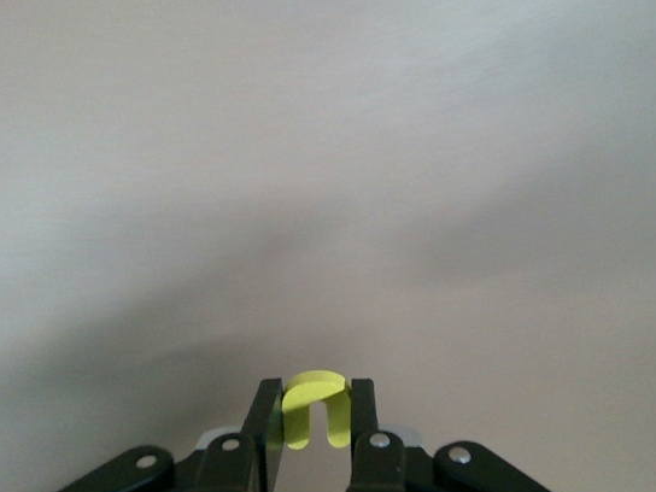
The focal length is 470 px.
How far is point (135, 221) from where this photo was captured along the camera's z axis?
0.871 ft

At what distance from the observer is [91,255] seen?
0.27 m

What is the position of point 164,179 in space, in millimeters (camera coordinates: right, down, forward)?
(-90, -37, 261)

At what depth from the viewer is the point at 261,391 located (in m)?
0.15

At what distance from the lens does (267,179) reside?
264mm

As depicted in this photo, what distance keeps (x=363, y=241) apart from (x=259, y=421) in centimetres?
15.6

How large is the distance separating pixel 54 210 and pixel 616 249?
13.10 inches

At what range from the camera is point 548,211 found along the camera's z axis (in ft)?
0.90

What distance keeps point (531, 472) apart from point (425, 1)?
0.31 meters

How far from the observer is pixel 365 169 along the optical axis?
265 mm

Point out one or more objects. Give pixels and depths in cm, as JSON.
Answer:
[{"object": "yellow letter", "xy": [316, 391], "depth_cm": 15.0}]

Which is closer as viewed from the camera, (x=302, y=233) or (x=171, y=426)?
(x=302, y=233)

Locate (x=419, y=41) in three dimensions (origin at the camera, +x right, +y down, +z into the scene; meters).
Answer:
(0.050, -0.113, 0.252)

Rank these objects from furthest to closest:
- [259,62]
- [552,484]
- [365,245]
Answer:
[552,484], [365,245], [259,62]

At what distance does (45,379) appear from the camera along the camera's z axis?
28.3 centimetres

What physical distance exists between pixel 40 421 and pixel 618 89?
1.299 feet

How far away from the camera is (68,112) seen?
9.91 inches

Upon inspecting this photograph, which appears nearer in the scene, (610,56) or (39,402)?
(610,56)
